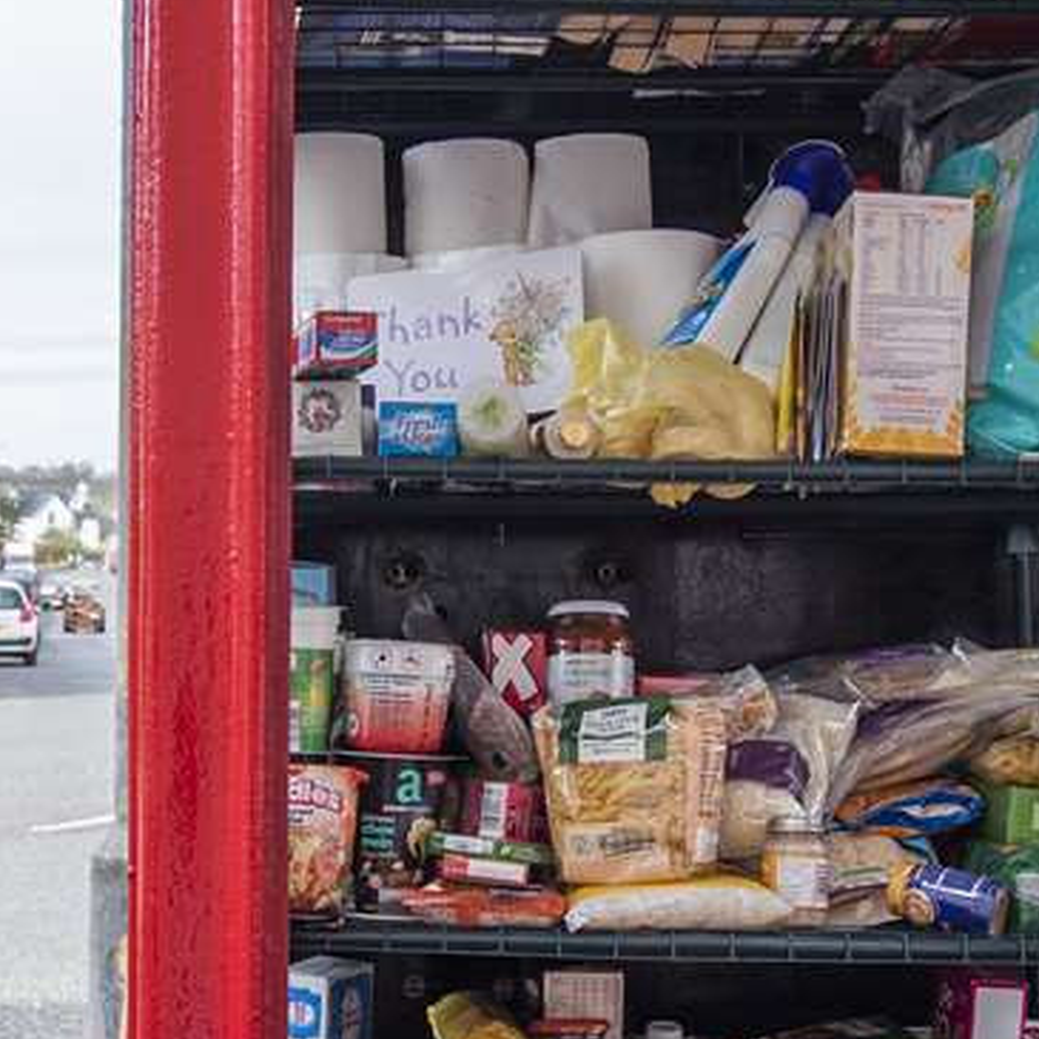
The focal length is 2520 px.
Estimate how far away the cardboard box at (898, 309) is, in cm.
256.1
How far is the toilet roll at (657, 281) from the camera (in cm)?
274.8
